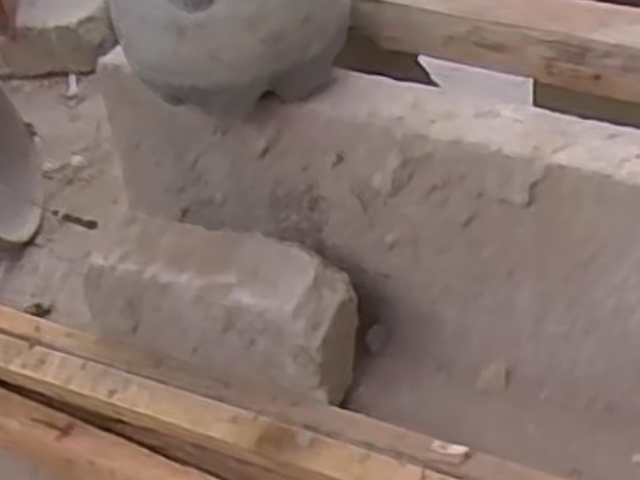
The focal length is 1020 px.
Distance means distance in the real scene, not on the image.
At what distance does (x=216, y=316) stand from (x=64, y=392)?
171 mm

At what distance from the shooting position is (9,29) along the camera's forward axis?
1.761 meters

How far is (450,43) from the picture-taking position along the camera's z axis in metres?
1.098

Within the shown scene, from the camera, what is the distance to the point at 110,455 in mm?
1044

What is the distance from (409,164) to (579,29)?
0.743 feet

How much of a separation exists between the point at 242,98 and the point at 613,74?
14.99 inches

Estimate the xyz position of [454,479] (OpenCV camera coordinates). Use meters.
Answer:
(0.121, 0.215, 0.917)

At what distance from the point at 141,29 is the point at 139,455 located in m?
0.418

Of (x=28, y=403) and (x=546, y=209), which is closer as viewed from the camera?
(x=546, y=209)

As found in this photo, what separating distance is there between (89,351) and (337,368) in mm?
276

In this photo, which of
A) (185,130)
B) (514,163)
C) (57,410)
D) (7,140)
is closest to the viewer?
(514,163)

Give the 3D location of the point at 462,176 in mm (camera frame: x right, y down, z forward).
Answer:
(142, -63, 1008)

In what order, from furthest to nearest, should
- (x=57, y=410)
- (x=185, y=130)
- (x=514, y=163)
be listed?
(x=185, y=130)
(x=57, y=410)
(x=514, y=163)

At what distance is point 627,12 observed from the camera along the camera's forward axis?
40.60 inches

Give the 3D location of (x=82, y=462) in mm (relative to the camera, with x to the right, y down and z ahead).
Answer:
(-236, 222, 1061)

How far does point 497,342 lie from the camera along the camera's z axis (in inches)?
45.00

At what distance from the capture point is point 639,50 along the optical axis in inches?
39.03

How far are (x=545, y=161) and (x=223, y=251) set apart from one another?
0.378 metres

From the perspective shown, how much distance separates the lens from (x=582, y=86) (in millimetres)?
1021

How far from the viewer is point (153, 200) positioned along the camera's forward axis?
1.295m

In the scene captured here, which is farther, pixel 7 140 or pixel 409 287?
pixel 7 140

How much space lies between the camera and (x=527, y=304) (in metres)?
1.068

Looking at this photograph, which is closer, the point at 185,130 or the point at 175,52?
the point at 175,52
